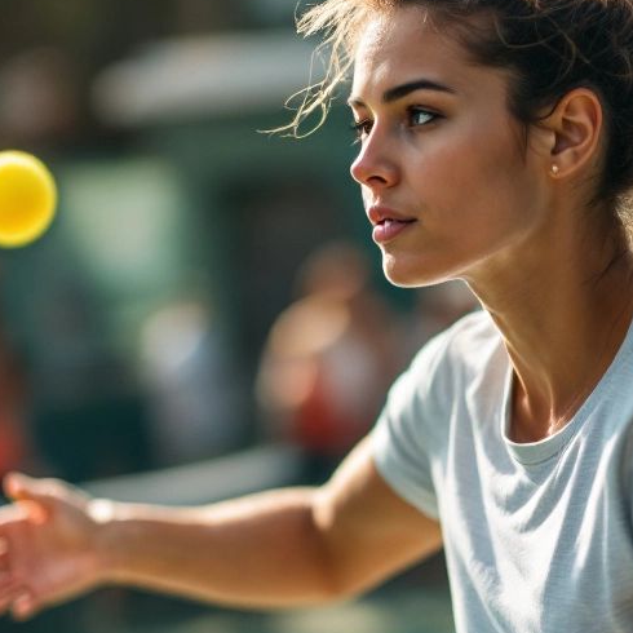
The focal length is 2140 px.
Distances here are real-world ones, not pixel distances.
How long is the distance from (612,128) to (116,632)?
962 centimetres

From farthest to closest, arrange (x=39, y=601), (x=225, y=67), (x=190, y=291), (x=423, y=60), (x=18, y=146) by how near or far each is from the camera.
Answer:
(x=18, y=146) > (x=225, y=67) > (x=190, y=291) > (x=39, y=601) > (x=423, y=60)

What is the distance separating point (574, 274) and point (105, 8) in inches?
1294

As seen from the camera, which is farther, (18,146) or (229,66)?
(18,146)

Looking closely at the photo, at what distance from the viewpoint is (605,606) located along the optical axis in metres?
2.46

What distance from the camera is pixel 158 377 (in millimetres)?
15018

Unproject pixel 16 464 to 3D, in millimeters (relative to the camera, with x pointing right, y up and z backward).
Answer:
(-1517, -747, -10771)

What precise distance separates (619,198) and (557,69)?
0.22 meters

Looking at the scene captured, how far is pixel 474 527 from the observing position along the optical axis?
9.16ft

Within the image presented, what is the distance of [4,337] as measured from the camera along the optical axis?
10.9 meters

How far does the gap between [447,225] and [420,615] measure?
1003 cm

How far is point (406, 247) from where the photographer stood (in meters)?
2.67

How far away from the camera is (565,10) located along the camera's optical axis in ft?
8.74

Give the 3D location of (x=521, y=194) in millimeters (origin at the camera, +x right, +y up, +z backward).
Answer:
(253, 151, -2647)

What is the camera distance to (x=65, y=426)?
13031 mm

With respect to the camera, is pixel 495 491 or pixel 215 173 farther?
pixel 215 173

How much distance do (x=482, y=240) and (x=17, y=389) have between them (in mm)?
8286

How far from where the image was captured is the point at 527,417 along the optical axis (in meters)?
2.80

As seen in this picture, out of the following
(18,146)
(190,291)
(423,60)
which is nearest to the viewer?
(423,60)

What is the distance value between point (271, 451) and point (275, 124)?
5.85 m

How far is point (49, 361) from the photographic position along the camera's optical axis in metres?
16.1

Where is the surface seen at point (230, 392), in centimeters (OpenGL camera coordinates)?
(-64, -56, -1585)

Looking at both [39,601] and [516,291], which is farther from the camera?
[39,601]
